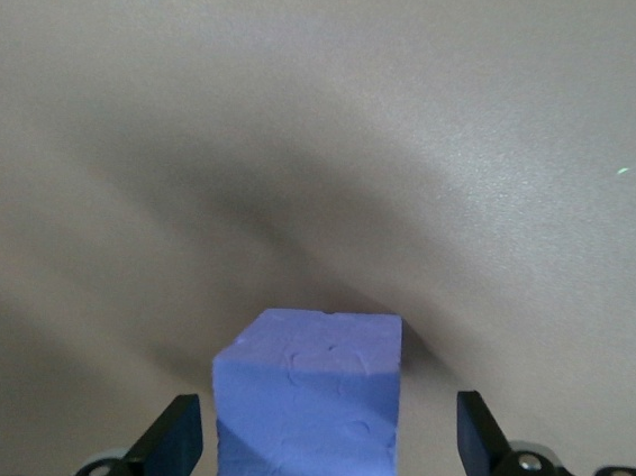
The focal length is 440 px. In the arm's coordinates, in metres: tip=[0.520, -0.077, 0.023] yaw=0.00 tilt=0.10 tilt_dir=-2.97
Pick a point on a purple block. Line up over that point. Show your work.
Purple block: pixel (310, 408)
Spot straight below the gripper: (330, 398)
Offset right in the image ≈ 0.000 m
Offset up in the image ≈ 0.014 m, ignoring height (the point only appears below the landing spot because of the viewpoint)
Image right, in the arm's axes = (cos(yaw), sin(yaw)) = (cos(0.00), sin(0.00)) = (1.000, 0.000)
Image up, in the arm's axes = (-sin(yaw), cos(yaw)) = (0.000, 1.000)
Move = offset right · image right + offset up · image up = 0.000 · (1.000, 0.000) + 0.014 · (0.000, 1.000) = (0.000, 0.014) m
New position = tip + move = (0.520, -0.077) + (0.000, 0.014) = (0.520, -0.063) m
Distance to move = √(0.000² + 0.014²) = 0.014 m
Lined up already (within 0.02 m)? 0.014 < 0.02, so yes
